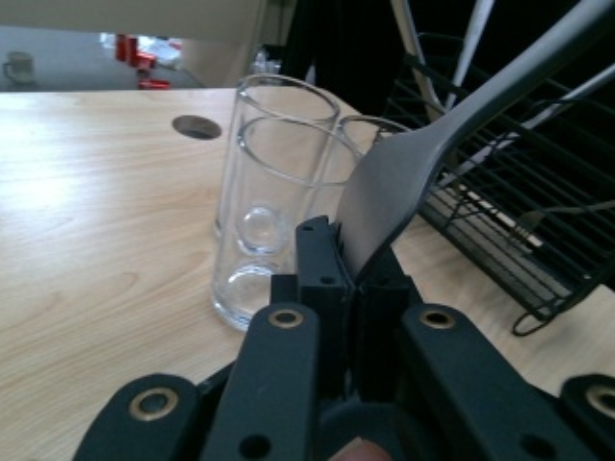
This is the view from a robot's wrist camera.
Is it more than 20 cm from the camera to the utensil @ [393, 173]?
no
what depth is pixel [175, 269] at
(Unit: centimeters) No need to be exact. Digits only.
26
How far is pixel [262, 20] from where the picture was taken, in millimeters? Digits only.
1778
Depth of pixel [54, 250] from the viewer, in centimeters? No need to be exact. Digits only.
25
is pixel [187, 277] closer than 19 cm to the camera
no
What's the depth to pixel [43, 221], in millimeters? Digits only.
261
